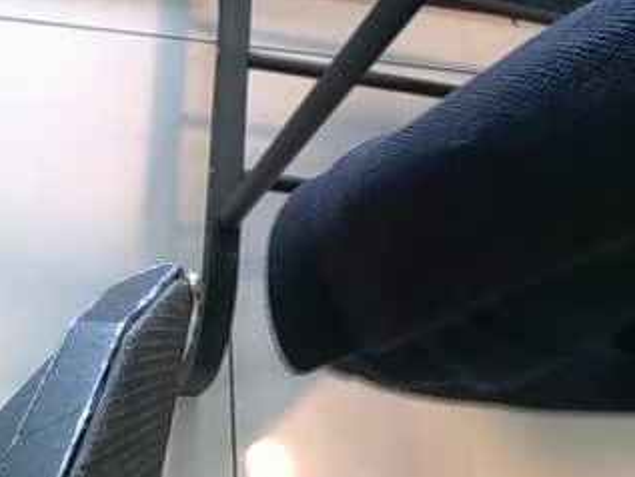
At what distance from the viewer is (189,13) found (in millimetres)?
896

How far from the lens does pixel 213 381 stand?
748mm

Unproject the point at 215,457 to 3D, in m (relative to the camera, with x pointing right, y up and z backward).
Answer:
(-0.086, -0.186, -0.722)

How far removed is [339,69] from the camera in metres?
0.429

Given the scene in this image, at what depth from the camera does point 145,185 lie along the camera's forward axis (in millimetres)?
801

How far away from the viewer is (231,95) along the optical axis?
69.4cm

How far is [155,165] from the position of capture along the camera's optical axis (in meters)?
0.811

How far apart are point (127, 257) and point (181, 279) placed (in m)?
0.677

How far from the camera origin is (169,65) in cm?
86.0

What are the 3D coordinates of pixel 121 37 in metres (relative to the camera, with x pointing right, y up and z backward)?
(-0.204, 0.212, -0.863)

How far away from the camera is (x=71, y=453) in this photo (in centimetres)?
7.5

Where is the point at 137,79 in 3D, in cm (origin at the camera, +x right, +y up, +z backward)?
(-18.3, 16.4, -84.7)

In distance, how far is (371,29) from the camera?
0.387 metres
